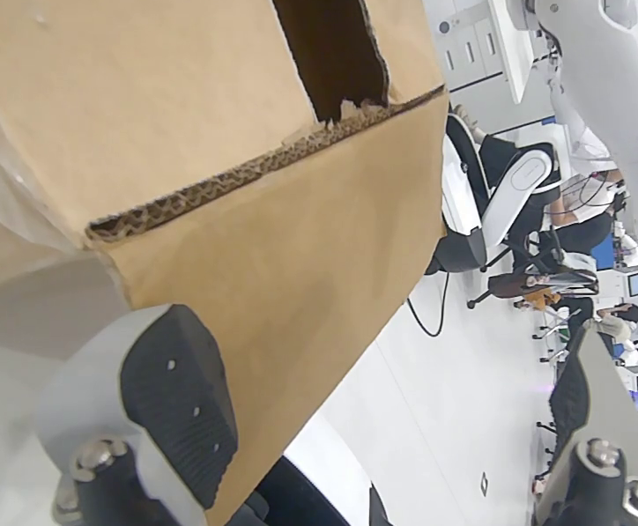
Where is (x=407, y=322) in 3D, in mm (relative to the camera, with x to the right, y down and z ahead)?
(457, 306, 2119)

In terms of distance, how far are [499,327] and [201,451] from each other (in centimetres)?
361.0

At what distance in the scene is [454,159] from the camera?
1879mm

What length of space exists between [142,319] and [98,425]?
0.079 ft

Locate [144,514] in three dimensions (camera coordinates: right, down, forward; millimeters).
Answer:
(-30, 43, 70)

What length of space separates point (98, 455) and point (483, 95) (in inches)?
123.60

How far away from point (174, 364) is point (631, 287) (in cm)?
596.0

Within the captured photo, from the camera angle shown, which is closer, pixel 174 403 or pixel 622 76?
pixel 174 403

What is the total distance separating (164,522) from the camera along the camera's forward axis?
70mm

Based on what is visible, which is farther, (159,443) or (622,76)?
(622,76)

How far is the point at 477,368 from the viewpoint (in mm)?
2777

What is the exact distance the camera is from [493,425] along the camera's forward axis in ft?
9.405

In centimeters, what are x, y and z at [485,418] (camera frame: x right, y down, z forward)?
(117.7, 109.1, 276.4)

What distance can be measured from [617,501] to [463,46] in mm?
3127

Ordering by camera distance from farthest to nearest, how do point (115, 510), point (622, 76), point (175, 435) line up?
point (622, 76)
point (175, 435)
point (115, 510)

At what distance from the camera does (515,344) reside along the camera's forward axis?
3.676m

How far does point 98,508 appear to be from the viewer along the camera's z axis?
0.070 m

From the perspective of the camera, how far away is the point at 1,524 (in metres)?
0.190

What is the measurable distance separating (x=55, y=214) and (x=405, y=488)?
2.063 meters

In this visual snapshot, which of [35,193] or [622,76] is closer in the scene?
[35,193]

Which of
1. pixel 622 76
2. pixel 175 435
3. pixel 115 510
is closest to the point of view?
pixel 115 510

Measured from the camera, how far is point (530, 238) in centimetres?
256.7

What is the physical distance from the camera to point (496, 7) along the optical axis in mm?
1321
